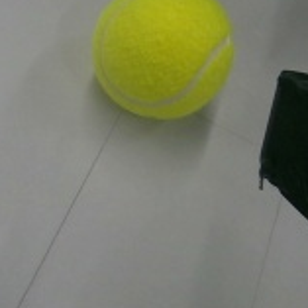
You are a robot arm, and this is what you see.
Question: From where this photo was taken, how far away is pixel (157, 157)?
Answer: 23 centimeters

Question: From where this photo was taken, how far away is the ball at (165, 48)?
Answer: 18 centimeters

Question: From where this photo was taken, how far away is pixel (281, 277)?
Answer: 22 centimeters

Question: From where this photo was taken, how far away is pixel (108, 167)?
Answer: 21 centimeters

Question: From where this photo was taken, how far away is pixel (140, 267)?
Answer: 20 centimeters

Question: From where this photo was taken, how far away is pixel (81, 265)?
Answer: 19 centimeters

